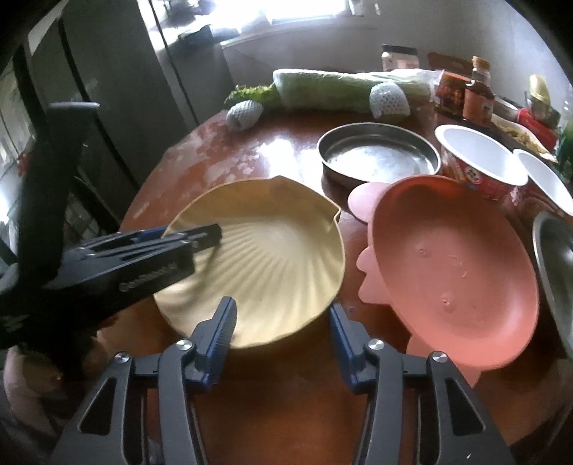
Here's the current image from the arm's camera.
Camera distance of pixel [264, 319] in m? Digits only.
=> 0.125
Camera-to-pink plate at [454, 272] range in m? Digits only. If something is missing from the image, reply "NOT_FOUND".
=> 0.123
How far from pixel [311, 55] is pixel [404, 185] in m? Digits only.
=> 1.282
